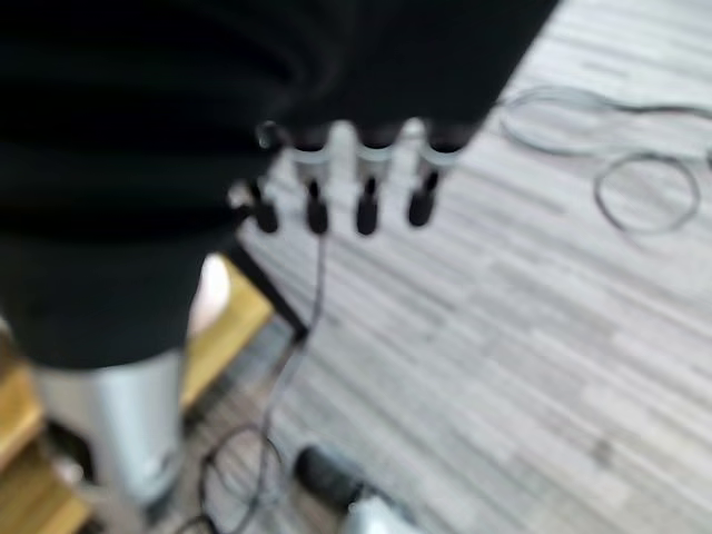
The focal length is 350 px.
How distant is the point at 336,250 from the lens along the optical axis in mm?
749

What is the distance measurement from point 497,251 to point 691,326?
32.1 centimetres

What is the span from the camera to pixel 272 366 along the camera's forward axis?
647 millimetres

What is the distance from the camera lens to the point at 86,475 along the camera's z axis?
7.3cm

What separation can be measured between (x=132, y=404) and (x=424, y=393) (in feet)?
1.864

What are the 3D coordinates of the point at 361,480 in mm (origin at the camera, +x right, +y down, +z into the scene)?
(30, 285, 511)

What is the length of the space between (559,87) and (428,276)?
63.2 cm

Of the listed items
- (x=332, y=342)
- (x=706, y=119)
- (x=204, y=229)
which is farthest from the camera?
(x=706, y=119)

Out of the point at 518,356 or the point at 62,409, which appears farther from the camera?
the point at 518,356

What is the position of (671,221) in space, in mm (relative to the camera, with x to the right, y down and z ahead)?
(628, -118, 664)

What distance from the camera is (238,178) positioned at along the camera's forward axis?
0.061 m

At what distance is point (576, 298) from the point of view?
62.2 cm

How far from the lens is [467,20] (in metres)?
0.062

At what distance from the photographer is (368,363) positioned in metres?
0.623

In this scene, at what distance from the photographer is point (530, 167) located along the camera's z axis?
2.533 ft

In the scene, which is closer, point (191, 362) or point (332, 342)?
point (191, 362)

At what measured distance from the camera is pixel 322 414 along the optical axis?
23.40 inches

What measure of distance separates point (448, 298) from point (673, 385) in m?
0.356

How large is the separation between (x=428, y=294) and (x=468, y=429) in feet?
0.795

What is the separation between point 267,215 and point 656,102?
108.4 centimetres

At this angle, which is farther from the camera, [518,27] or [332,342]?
[332,342]

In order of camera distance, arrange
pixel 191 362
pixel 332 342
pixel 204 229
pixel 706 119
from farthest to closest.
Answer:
pixel 706 119 > pixel 332 342 > pixel 191 362 > pixel 204 229

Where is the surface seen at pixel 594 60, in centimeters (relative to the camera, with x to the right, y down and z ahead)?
(65.7, -57.8, 90.2)
